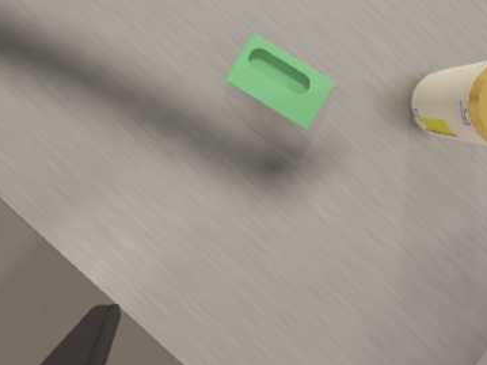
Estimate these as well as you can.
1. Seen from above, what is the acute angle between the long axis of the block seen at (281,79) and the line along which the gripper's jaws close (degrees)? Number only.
33
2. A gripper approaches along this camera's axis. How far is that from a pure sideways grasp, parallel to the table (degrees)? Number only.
81
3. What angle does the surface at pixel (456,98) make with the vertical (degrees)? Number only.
0
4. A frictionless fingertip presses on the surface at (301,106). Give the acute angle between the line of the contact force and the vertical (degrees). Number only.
0
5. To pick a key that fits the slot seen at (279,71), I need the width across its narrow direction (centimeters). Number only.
1.6
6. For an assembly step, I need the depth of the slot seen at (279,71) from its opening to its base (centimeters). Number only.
0.9
